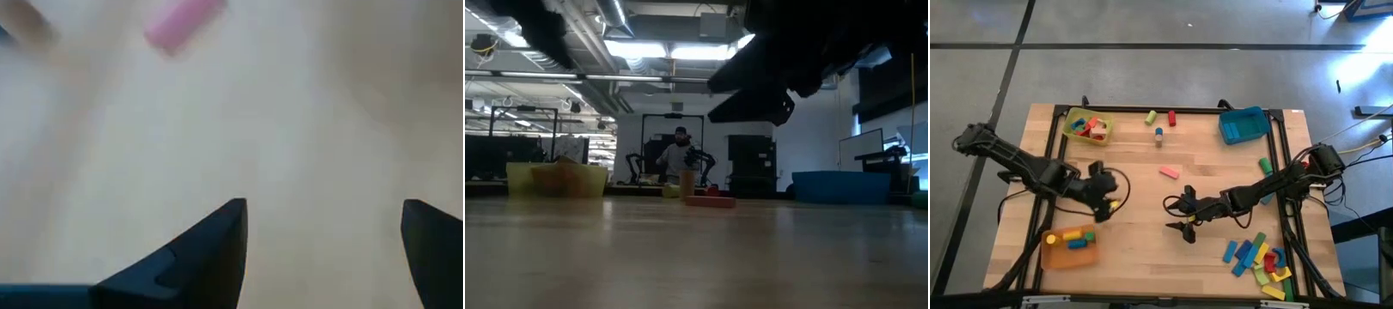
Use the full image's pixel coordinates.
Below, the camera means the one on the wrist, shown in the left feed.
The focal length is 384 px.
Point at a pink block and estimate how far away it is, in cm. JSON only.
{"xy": [183, 12], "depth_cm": 31.3}
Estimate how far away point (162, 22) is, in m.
0.310
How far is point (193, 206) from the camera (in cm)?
27.8
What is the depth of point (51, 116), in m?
0.303
